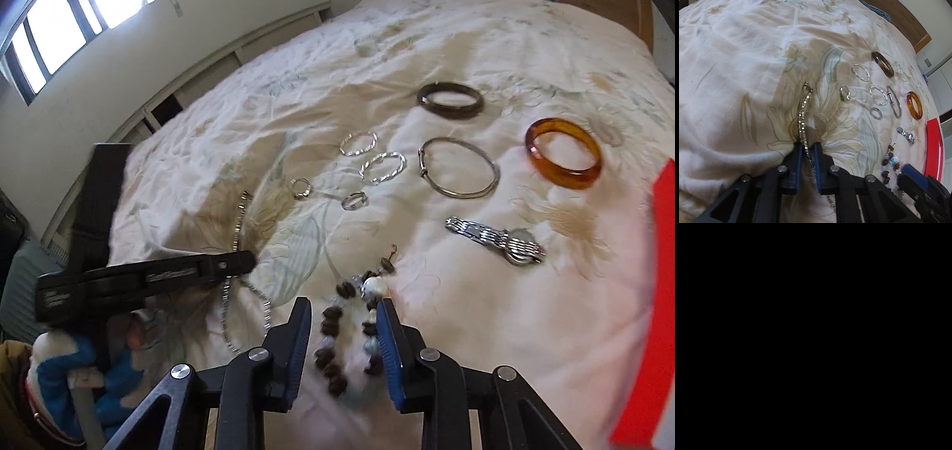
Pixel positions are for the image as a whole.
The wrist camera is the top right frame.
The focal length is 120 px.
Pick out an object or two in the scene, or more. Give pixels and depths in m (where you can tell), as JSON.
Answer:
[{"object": "wrinkled floral bedspread", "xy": [732, 61], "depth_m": 0.079}, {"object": "silver chain necklace", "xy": [803, 107]}]

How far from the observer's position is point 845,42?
0.169 m

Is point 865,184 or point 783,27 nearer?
point 865,184

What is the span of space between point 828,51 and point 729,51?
0.122m

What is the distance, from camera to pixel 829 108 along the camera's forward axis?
4.92 inches

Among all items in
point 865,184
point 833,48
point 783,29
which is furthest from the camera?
point 833,48

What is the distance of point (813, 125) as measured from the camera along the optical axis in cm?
11.0

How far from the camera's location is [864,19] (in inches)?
17.38

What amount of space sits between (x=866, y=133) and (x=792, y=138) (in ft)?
0.295

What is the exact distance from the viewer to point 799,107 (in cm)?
10.7

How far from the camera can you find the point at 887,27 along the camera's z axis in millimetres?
766

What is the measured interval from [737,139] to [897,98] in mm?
288

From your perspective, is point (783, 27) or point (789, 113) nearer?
point (789, 113)

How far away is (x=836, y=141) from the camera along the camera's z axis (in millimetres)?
116

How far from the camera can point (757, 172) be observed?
0.067 m

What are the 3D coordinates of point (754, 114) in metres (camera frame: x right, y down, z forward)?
(-0.040, 0.002, 0.072)

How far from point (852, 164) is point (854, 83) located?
11.4 centimetres

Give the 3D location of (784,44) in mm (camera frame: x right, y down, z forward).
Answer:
(-30, -68, 104)
